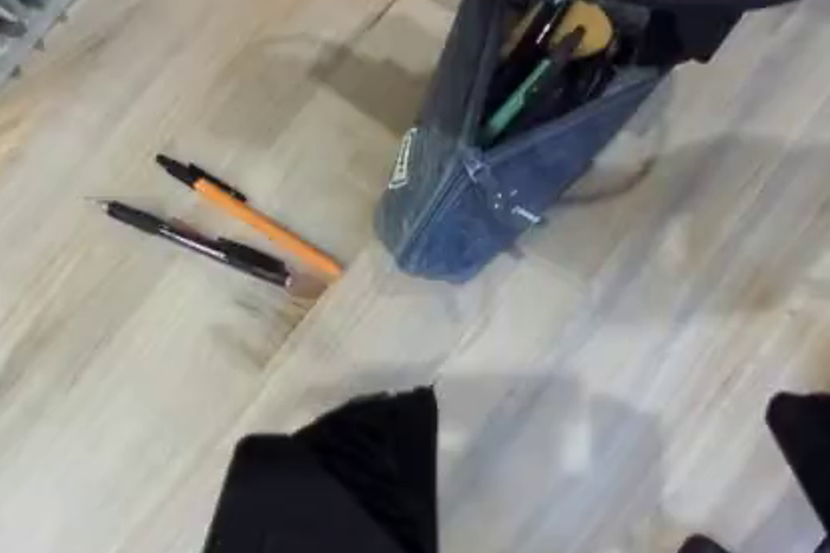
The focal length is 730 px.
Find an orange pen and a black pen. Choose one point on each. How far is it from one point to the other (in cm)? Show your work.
Orange pen: at (211, 187), depth ~ 48.2 cm
Black pen: at (237, 255), depth ~ 48.0 cm
Gap across the image ~ 4.9 cm
Depth gap = 48.2 - 48.0 = 0.2 cm
Total distance = sqrt(gap across the image**2 + depth gap**2) = sqrt(4.9**2 + 0.2**2) = 4.9 cm
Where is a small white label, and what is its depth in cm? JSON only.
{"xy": [397, 183], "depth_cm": 45.3}
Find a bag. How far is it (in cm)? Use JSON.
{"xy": [470, 195], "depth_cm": 40.7}
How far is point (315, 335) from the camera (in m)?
0.48
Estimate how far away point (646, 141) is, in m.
0.50
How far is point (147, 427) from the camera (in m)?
0.47
